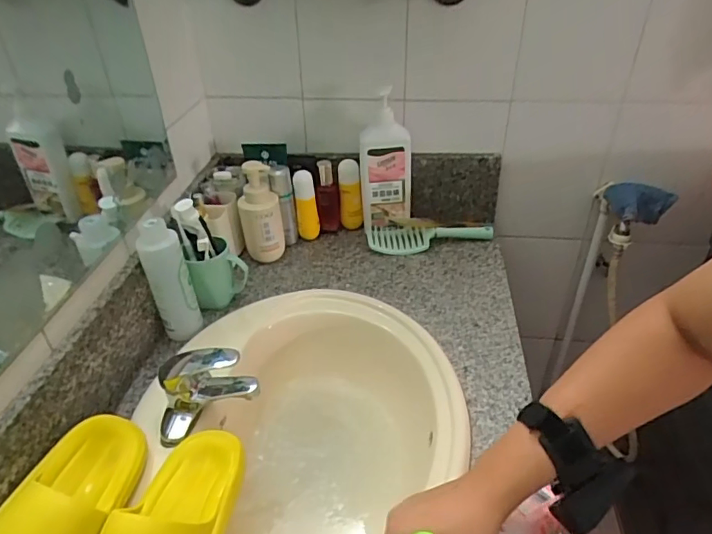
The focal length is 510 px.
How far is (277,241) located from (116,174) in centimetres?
31.0

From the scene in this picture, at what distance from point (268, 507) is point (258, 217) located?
47.3 centimetres

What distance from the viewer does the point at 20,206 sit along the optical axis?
1059mm

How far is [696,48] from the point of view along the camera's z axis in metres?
0.852

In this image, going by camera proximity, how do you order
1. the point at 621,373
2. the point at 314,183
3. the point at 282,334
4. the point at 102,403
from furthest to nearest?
the point at 314,183
the point at 282,334
the point at 102,403
the point at 621,373

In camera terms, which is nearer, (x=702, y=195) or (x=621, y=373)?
(x=621, y=373)

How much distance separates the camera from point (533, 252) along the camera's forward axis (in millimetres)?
1130

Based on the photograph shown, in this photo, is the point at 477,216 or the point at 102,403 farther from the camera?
the point at 477,216

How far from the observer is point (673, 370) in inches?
15.86

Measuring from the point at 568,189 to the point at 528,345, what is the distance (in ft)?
1.358

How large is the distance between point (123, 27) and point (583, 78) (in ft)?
2.586

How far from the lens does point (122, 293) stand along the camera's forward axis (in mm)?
716

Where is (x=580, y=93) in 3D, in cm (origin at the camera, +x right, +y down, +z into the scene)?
(41.0, -31.7, 92.4)

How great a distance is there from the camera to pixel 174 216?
82.6 centimetres

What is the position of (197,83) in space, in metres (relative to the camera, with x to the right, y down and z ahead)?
(-0.293, -0.339, 0.936)

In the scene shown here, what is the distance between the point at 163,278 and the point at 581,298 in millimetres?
899

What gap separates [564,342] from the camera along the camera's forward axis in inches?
49.50

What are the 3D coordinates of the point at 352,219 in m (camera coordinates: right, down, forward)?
(-0.007, -0.098, 1.039)

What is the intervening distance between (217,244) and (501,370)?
0.497m

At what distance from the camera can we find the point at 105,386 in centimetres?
68.6

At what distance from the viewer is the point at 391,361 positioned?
820 millimetres

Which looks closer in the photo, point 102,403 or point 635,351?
point 635,351

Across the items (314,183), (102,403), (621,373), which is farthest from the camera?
(314,183)
